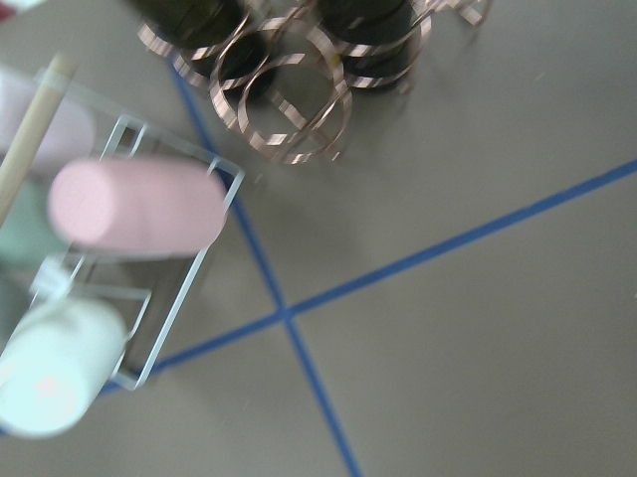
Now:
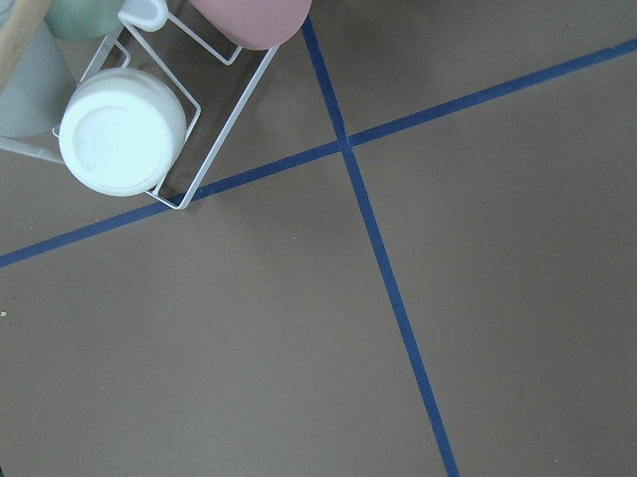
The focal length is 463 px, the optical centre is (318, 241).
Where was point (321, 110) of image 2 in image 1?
[261, 285]
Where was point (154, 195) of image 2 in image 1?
[115, 374]
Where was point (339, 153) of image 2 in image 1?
[281, 323]
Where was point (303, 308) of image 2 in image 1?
[257, 476]
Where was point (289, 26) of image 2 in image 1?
[210, 232]
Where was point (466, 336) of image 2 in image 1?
out of view
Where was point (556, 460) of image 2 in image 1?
out of view
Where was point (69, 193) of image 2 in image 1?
hidden
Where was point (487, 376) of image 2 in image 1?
out of view
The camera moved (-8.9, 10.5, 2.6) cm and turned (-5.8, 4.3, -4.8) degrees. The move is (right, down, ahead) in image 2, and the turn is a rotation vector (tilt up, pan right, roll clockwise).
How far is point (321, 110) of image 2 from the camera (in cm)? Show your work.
In image 1: (261, 285)
Lens distortion: small
Without the rotation = (261, 285) rotated by (5.8, -4.3, 4.8) degrees = (224, 232)
Parallax in y = 232 - 110 = 122 px
Pixels from centre = 232 - 241 = -9 px
Depth = (focal length · move down - pixels from centre · move ahead) / parallax = (463 · 10.5 - (-9) · 2.6) / 122 = (4861.5 - (-23.4)) / 122 = 4884.9 / 122 = 40.0 cm
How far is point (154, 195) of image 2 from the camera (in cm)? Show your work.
In image 1: (115, 374)
Lens distortion: small
Without the rotation = (115, 374) rotated by (5.8, -4.3, 4.8) degrees = (68, 310)
Parallax in y = 310 - 195 = 115 px
Pixels from centre = 310 - 241 = 69 px
Depth = (focal length · move down - pixels from centre · move ahead) / parallax = (463 · 10.5 - 69 · 2.6) / 115 = (4861.5 - 179.4) / 115 = 4682.1 / 115 = 40.7 cm
